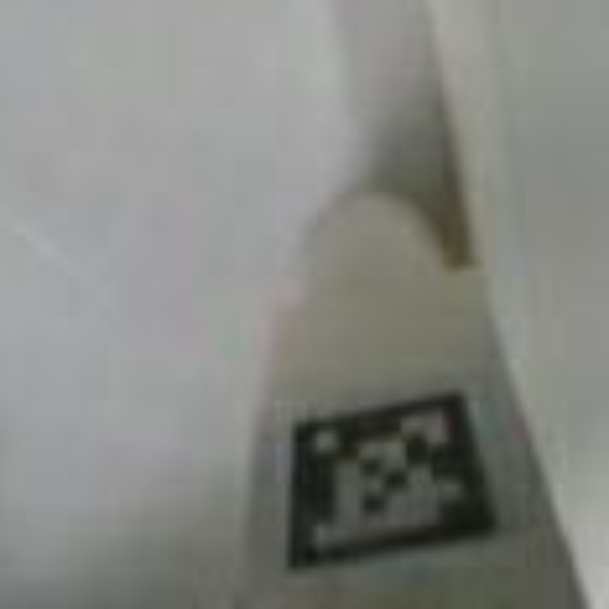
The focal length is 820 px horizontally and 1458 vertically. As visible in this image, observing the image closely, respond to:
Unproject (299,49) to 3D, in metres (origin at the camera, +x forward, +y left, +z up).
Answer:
(0.139, 0.001, 0.024)

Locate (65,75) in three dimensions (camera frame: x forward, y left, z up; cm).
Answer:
(14.0, 3.9, 2.1)

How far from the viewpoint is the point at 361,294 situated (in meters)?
0.12

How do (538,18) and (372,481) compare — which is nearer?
(372,481)

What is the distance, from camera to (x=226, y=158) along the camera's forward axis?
0.466 ft

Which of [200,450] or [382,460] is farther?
[200,450]

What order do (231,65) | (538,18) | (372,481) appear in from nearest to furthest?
(372,481)
(538,18)
(231,65)

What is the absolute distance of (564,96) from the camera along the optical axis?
0.376 feet

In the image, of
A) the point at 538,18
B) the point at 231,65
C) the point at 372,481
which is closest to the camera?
the point at 372,481

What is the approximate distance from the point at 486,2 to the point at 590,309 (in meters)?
0.03

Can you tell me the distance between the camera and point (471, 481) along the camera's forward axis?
83mm

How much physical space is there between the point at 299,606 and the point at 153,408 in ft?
0.26

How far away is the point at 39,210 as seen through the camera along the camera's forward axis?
14.4cm

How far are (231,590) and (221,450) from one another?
0.052ft

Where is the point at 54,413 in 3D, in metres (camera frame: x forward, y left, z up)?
(0.150, 0.044, -0.011)

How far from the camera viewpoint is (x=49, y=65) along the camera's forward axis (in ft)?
0.46

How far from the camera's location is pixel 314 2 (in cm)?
13.8

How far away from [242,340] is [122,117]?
29 mm

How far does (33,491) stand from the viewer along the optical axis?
15.2cm

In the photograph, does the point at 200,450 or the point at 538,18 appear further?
the point at 200,450

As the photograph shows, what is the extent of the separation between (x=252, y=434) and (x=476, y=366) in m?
0.06

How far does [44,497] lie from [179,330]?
0.101 feet

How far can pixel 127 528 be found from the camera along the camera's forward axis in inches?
6.02
